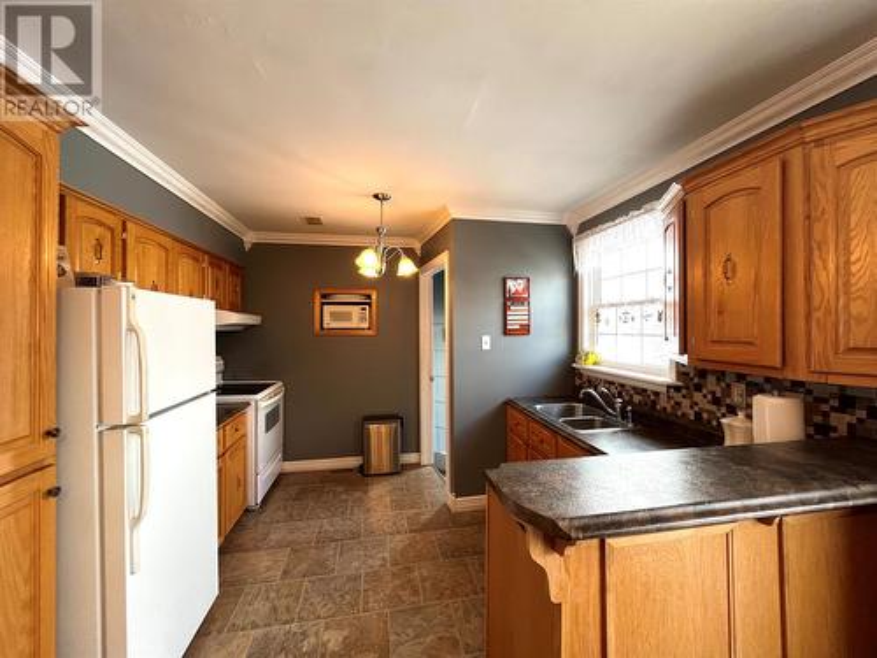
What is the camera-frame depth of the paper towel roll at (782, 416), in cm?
148.3
